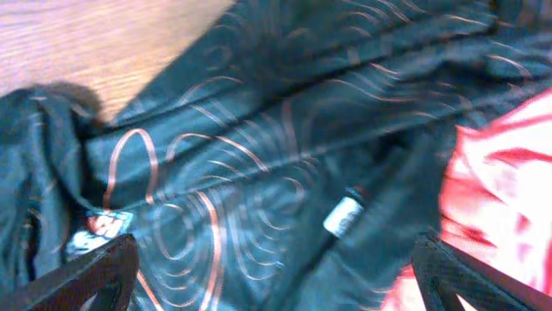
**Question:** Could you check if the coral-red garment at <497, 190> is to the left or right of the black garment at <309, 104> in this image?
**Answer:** right

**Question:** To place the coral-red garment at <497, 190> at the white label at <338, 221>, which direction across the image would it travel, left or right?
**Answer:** left

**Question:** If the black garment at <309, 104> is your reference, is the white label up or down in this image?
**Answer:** down

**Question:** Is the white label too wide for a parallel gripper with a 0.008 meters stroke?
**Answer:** yes

